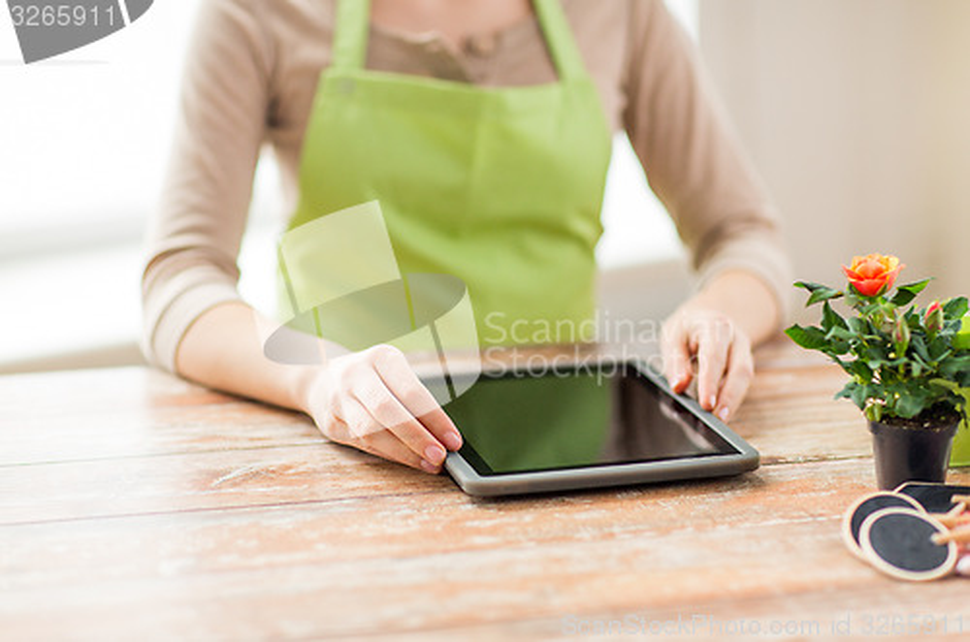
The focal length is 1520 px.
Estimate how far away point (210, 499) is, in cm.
99.1
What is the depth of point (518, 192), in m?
1.450
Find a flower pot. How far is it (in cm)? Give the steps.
Location: (910, 452)
Opposite edges: (875, 456), (951, 447)
Span in pixels = √((951 − 875)² + (456 − 447)²) = 77 px
Actual span ≈ 4.8 cm
Depth = focal length × actual span ÷ span in pixels = 1520 × 4.8 ÷ 77 = 94.8 cm
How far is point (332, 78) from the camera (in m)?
1.390
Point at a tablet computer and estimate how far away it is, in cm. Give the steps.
Location: (584, 431)
Opposite edges: (460, 431), (755, 450)
Span in pixels = √((755 − 460)² + (450 − 431)²) = 296 px
Actual span ≈ 20.6 cm
Depth = focal length × actual span ÷ span in pixels = 1520 × 20.6 ÷ 296 = 105.8 cm
